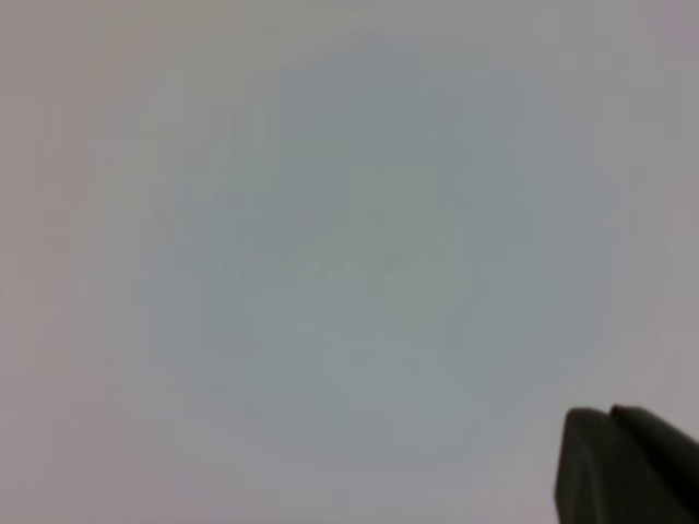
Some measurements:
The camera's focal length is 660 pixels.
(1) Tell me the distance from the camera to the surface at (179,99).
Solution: 473 mm
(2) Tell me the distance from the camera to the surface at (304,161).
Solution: 468 mm
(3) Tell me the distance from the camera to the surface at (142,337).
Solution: 488 mm
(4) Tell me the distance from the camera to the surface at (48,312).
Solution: 492 mm
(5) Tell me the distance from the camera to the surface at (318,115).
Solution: 459 mm
